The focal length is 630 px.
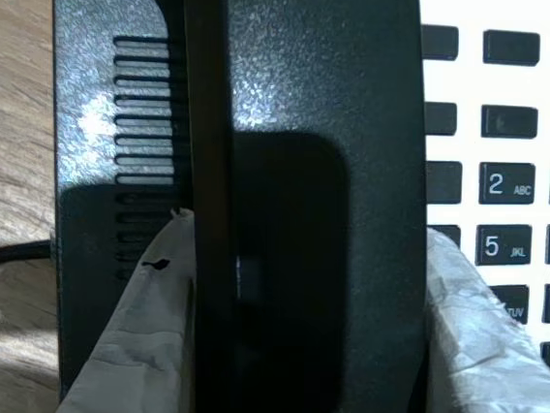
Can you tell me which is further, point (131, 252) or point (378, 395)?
point (131, 252)

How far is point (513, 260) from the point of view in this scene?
16.3 centimetres

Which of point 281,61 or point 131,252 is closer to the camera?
point 281,61

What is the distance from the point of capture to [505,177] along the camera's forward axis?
162 millimetres

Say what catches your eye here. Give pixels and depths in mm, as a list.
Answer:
- phone handset [300,107]: 89 mm

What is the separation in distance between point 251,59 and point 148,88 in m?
0.050

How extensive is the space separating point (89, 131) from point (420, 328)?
78 millimetres

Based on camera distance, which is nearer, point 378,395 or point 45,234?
point 378,395

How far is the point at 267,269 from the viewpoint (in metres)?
0.087

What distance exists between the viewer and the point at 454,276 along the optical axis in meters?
0.098

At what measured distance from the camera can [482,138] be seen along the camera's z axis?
160 millimetres

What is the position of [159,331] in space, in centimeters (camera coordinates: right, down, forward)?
(-1.6, 1.7, 8.4)

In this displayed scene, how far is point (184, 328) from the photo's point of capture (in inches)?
3.40

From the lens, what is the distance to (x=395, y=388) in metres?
0.090

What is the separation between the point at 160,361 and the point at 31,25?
133mm

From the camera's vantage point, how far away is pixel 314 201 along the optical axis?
89mm

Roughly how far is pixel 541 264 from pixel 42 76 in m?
0.143

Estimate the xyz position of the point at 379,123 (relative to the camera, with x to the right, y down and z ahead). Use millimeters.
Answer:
(14, -11, 90)
